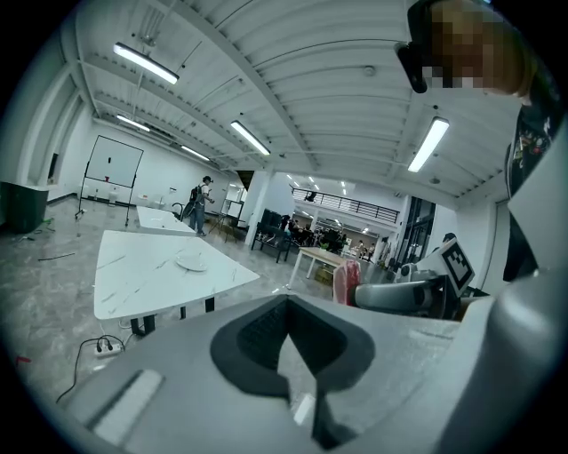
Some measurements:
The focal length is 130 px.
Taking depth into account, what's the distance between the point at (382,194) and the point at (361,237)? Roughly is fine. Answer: roughly 2.3 m
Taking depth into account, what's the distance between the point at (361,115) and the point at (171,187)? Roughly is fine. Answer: roughly 6.3 m
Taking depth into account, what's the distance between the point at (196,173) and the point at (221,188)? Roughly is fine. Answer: roughly 1.4 m
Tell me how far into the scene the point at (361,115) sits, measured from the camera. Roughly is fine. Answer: I'd say 1.5 m.
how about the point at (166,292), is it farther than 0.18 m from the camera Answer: Yes
